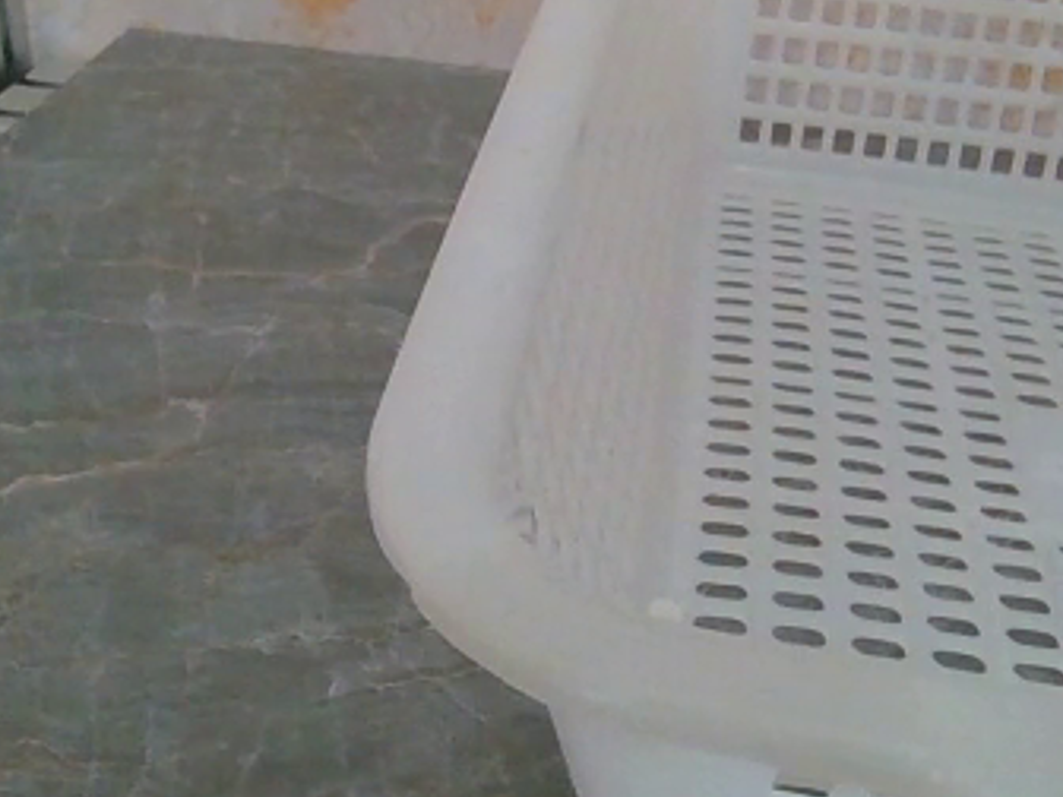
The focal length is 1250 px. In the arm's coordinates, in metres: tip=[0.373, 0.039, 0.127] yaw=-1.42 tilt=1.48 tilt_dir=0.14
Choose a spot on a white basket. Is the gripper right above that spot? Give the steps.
White basket: at (972, 327)
Spot straight below the gripper: below the image
Gap right in the image ≈ 0.136 m
Gap up in the image ≈ 0.234 m
Image right, in the arm's axes = (cos(yaw), sin(yaw)) = (cos(-1.42), sin(-1.42)) = (0.150, -0.989)
Image up, in the arm's axes = (-sin(yaw), cos(yaw)) = (0.989, 0.150)
Move = gap right * image right + gap up * image up = 0.136 * (0.150, -0.989) + 0.234 * (0.989, 0.150) = (0.252, -0.099) m
Target = tip + move = (0.373, 0.039) + (0.252, -0.099) = (0.625, -0.060) m
Distance to move = sqrt(0.252^2 + (-0.099)^2) = 0.271 m
Lined up (within 0.02 m)? 0.271 >= 0.02, so no
